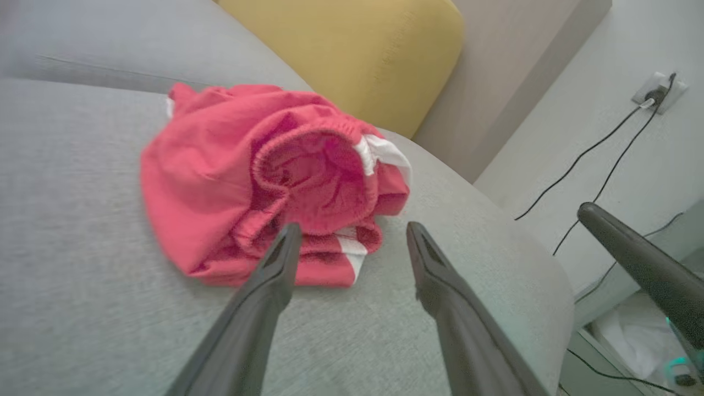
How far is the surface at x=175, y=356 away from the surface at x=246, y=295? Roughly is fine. Close to 7 cm.
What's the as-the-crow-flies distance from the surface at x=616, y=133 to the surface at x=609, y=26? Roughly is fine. Just about 32 cm.
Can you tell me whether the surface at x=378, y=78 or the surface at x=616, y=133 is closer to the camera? That's the surface at x=378, y=78.
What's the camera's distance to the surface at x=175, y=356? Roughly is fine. I'd estimate 11 cm.
